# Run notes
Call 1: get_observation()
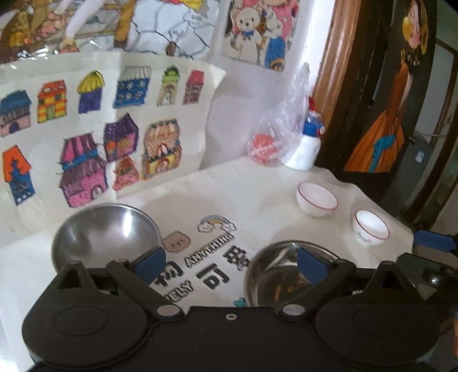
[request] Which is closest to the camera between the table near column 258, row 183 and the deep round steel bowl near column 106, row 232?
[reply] the deep round steel bowl
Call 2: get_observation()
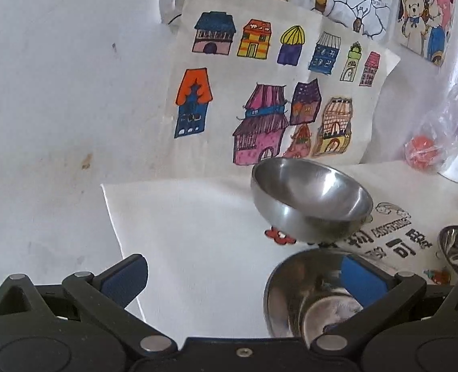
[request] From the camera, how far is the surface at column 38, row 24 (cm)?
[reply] 21.1 centimetres
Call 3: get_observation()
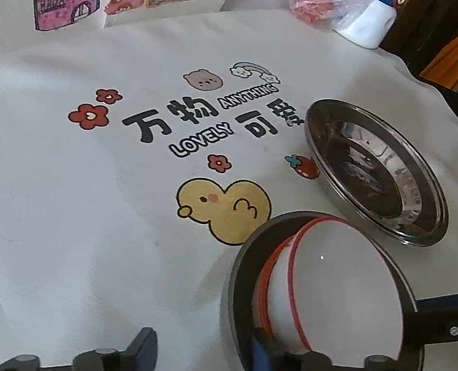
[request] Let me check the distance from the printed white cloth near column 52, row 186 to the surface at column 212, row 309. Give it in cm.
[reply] 13.0 centimetres
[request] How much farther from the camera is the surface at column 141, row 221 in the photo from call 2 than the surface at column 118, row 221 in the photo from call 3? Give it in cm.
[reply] 5.8 centimetres
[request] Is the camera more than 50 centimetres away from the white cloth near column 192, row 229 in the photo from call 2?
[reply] no
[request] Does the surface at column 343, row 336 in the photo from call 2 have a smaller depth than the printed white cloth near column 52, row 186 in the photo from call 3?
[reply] yes
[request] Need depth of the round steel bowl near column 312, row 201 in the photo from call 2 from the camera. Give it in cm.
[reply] 32.5 centimetres
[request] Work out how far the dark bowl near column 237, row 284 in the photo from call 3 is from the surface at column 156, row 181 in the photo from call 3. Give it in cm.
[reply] 12.3 centimetres
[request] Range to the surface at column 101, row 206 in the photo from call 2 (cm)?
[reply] 33.5 centimetres
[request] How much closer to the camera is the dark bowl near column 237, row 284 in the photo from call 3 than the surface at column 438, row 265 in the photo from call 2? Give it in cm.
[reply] 12.9 centimetres
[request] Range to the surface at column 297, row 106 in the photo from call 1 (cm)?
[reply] 43.5 centimetres
